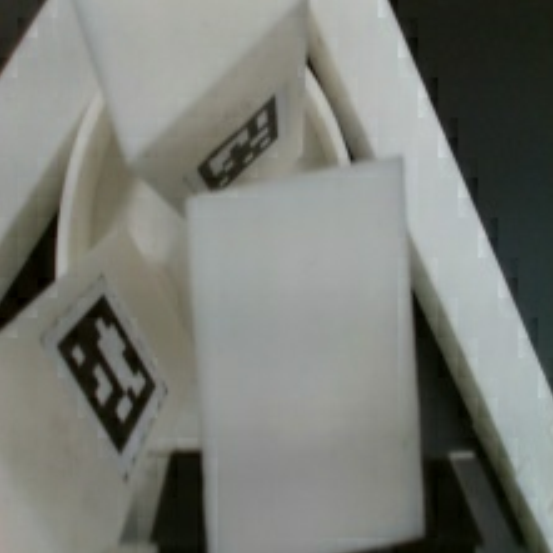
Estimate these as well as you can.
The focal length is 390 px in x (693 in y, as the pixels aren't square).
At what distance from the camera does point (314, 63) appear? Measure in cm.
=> Around 14.6 centimetres.
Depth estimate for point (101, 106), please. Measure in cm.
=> The camera is 12.7 centimetres from point (101, 106).
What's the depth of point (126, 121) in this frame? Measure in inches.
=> Approximately 2.7 inches.
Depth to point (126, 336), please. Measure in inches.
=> Point (126, 336) sits about 4.4 inches away.
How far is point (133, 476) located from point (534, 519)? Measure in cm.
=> It's about 14.7 centimetres.
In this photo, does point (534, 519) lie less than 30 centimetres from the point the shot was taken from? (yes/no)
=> Yes.
